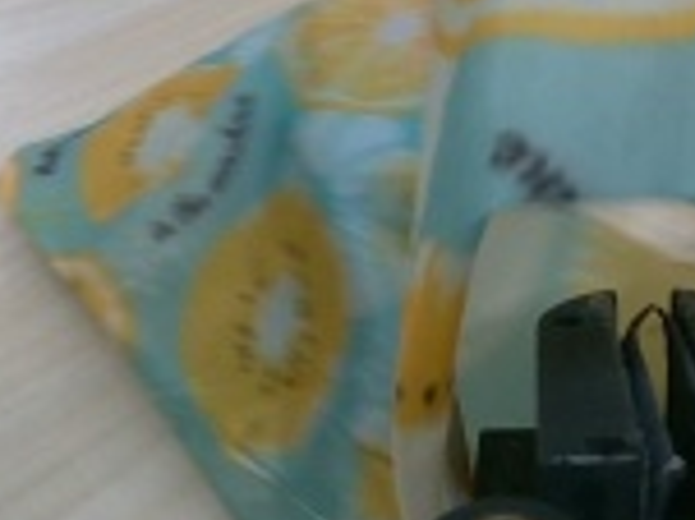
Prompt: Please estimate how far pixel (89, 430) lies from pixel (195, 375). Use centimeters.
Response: Around 3.3 centimeters, point to point.

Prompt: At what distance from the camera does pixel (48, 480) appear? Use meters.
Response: 0.227 meters or so.

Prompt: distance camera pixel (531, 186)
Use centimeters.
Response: Its depth is about 13.2 centimeters.

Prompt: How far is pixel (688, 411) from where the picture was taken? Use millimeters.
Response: 85 millimeters from the camera.

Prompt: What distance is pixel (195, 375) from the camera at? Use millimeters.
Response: Somewhere near 214 millimeters.

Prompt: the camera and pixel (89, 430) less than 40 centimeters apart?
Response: Yes

